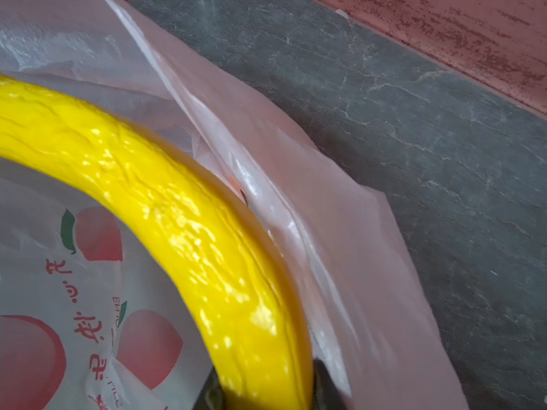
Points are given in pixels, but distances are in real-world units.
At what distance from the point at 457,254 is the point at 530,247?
73 millimetres

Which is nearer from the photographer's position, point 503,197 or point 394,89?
point 503,197

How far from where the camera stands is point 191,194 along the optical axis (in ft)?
0.251

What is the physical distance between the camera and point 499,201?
1.112ft

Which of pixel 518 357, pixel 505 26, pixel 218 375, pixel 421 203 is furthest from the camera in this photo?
pixel 505 26

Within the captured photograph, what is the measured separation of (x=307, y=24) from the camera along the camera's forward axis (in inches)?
17.91

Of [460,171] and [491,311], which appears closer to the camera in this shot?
[491,311]

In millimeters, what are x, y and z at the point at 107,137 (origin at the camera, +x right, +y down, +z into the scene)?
(-44, -17, 82)

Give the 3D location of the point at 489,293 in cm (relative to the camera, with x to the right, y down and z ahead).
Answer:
(19.8, 7.6, 29.7)

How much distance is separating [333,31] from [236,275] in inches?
18.11

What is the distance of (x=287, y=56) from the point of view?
425 millimetres

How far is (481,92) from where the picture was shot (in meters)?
0.405

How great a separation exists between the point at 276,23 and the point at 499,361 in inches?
17.84

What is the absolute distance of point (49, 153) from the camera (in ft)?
0.268

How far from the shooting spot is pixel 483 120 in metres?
0.386

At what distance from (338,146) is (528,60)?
25.2 cm

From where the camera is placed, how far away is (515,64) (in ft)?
1.305

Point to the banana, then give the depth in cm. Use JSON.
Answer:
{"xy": [136, 203], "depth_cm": 7.8}
